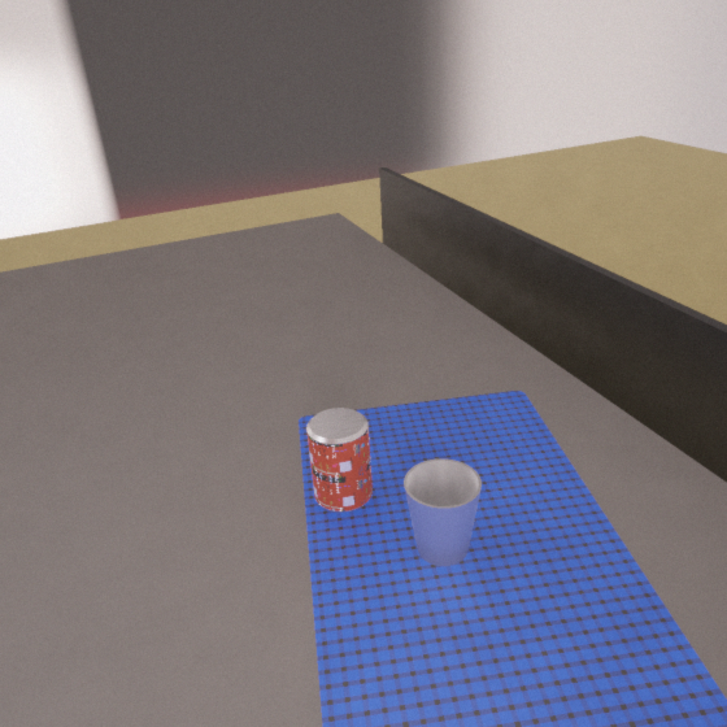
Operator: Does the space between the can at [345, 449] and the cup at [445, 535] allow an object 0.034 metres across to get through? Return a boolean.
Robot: True
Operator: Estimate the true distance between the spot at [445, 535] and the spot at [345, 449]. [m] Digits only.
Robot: 0.151
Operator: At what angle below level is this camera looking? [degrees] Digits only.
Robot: 29
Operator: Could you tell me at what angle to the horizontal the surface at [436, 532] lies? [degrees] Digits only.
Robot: 82
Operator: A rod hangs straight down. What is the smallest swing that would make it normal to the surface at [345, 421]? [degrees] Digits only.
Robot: 0
